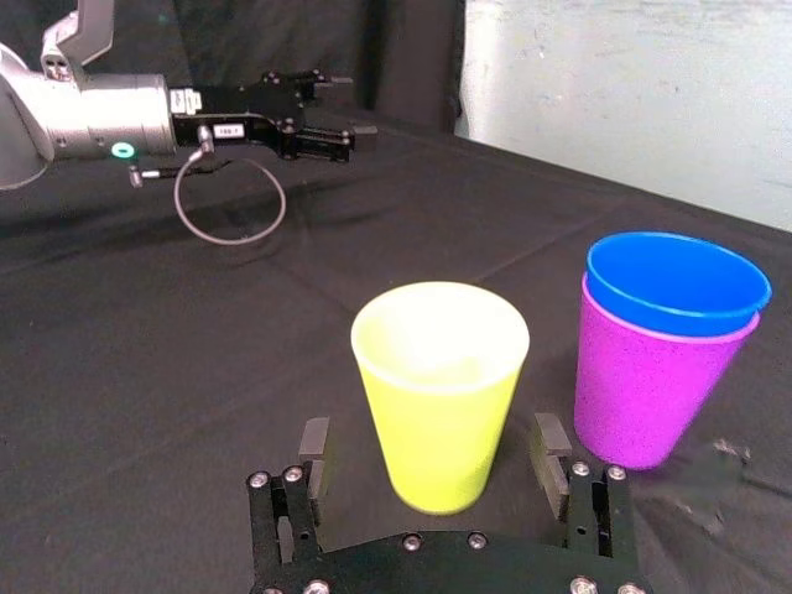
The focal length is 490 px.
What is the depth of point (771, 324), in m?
0.306
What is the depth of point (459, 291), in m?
0.199
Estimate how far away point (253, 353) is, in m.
0.300
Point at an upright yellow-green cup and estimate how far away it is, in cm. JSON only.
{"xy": [439, 396], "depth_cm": 15.1}
